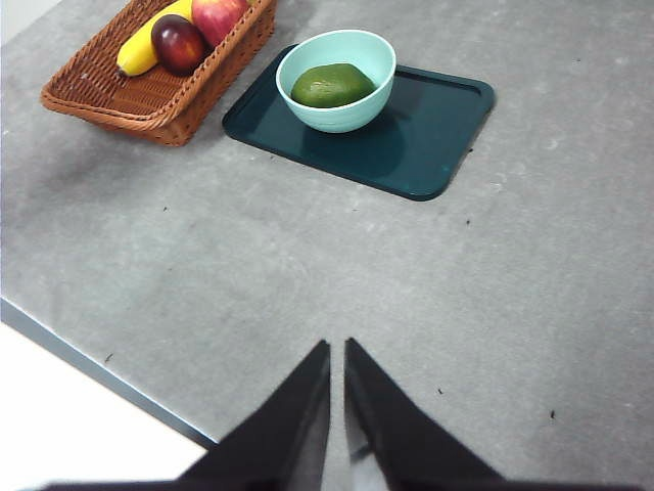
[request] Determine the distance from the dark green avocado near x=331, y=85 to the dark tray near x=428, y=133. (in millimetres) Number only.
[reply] 108
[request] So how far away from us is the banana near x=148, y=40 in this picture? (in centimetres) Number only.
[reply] 56.4
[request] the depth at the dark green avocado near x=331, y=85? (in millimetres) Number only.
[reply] 456
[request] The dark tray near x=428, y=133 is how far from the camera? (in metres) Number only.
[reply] 0.466
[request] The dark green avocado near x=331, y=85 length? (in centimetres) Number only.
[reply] 8.1
